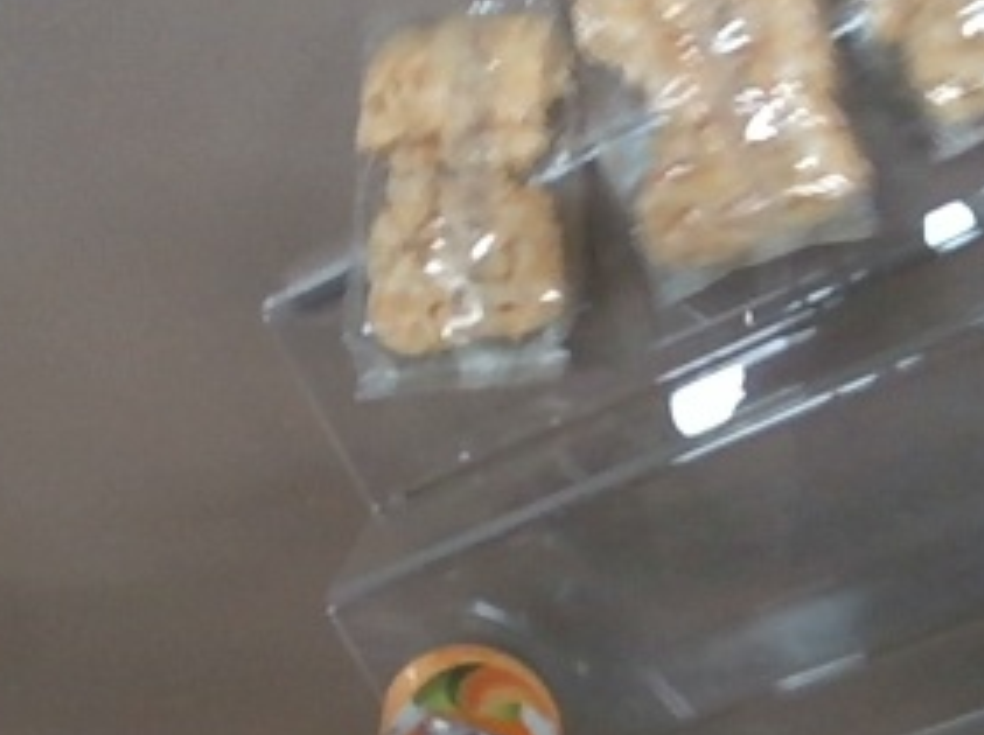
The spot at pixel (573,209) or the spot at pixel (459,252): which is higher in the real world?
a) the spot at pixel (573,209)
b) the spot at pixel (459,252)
b)
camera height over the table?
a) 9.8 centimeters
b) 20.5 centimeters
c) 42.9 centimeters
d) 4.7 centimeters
c)
